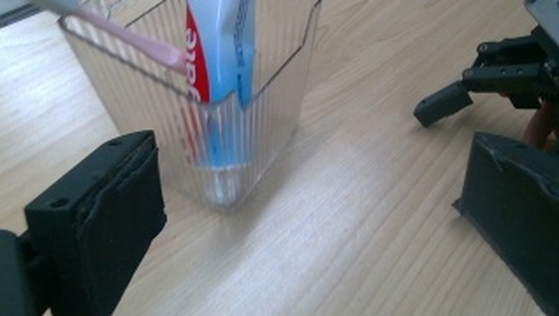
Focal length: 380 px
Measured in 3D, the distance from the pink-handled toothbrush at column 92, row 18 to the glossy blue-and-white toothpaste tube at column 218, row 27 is 62mm.
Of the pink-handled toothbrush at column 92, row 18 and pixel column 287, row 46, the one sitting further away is pixel column 287, row 46.
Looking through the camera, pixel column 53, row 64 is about 334mm away.
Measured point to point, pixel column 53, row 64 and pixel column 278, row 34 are 212mm apart.
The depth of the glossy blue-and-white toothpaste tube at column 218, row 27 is 209mm.
